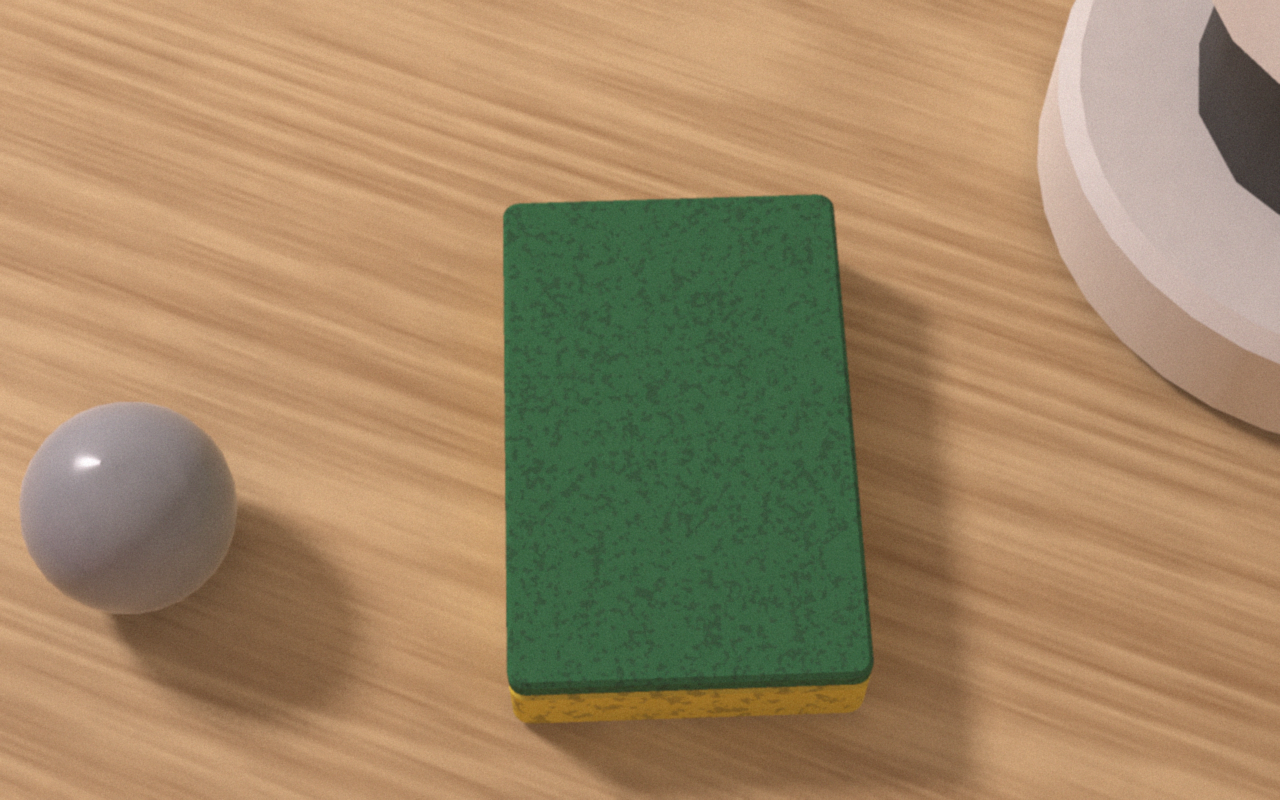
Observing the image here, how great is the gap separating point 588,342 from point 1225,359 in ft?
0.434

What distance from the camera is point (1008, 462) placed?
462 mm

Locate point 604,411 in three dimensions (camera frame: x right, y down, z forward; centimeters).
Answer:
(-0.7, 0.2, 44.1)

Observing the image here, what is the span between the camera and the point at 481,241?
48.7cm

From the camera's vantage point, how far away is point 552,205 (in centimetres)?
46.3

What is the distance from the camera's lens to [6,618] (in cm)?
44.7

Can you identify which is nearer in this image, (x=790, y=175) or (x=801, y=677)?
(x=801, y=677)

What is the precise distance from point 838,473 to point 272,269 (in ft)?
0.456

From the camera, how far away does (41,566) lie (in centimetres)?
42.4

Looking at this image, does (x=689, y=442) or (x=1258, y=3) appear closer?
(x=1258, y=3)

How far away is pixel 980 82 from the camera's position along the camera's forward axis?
0.506 m

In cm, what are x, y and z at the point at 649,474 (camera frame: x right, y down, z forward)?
(0.2, 1.5, 43.4)

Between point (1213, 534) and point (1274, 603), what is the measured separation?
19 millimetres

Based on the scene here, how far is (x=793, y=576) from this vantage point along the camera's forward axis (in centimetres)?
42.5

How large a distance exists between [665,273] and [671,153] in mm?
52

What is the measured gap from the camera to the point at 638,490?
17.04 inches

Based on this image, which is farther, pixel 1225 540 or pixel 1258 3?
pixel 1225 540
